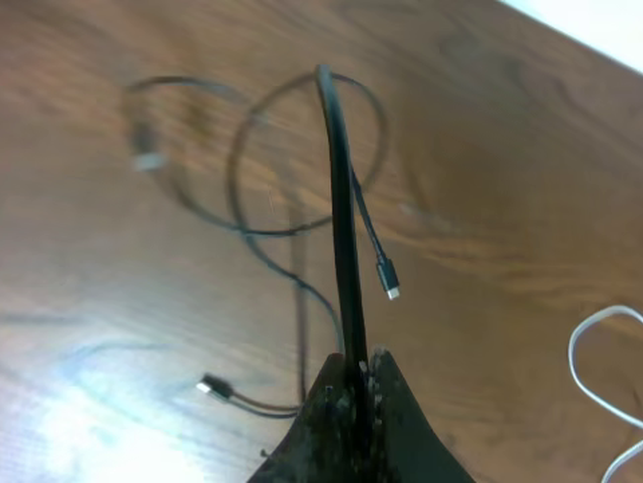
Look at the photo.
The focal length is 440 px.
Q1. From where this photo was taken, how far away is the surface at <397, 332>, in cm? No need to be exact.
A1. 49

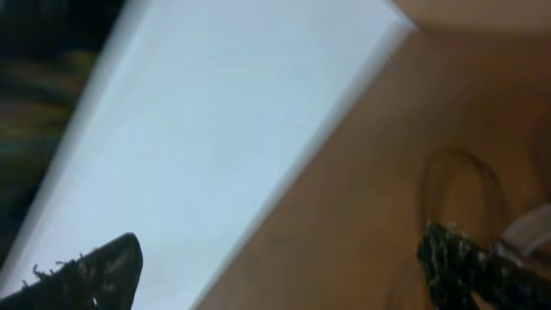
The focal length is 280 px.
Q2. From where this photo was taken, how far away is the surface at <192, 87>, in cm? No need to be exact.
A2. 46

